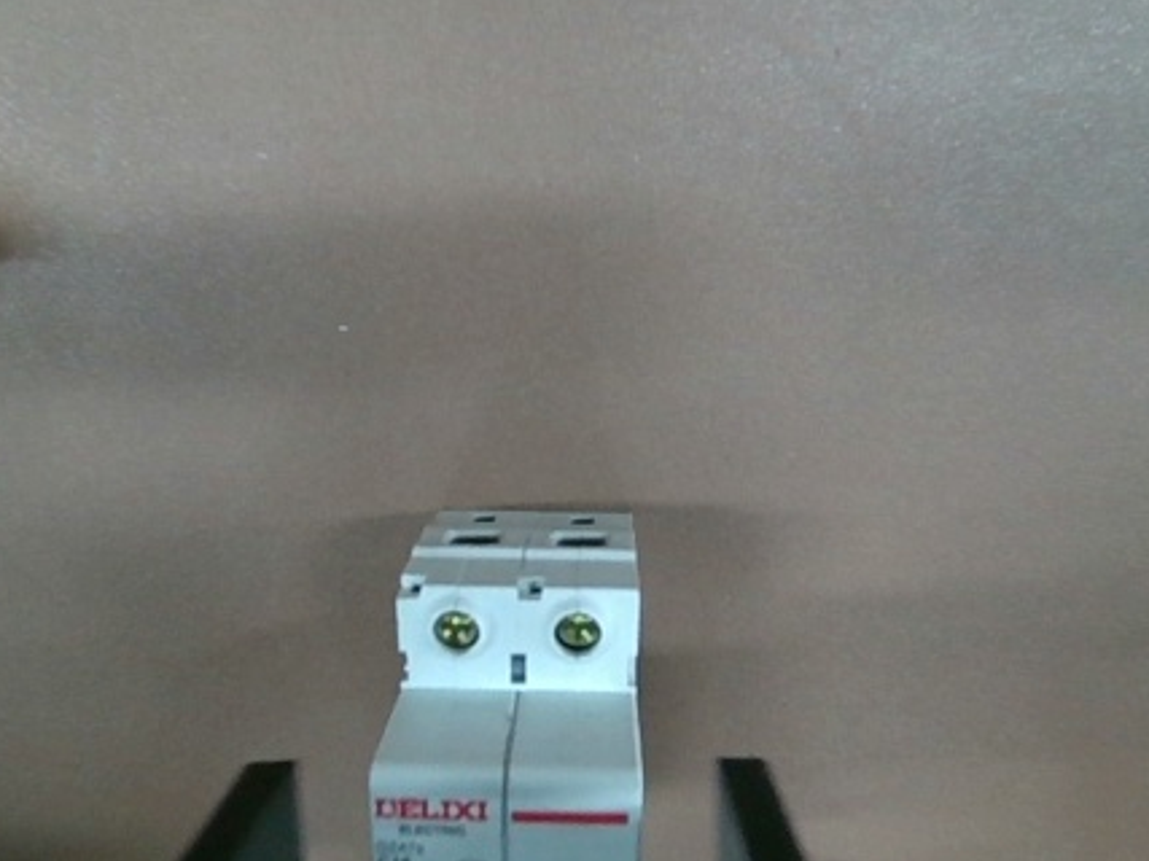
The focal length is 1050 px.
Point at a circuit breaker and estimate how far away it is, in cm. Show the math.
Pixel: (504, 776)
Edges: (372, 788), (641, 788)
Size in the image = 641 - 372 = 269 px
Physical size ≈ 3.5 cm
Distance from the camera = focal length * physical size / size in the image = 1050 * 3.5 / 269 = 13.7 cm
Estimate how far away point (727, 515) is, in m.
0.19
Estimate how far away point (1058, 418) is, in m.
0.18
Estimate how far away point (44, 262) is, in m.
0.18
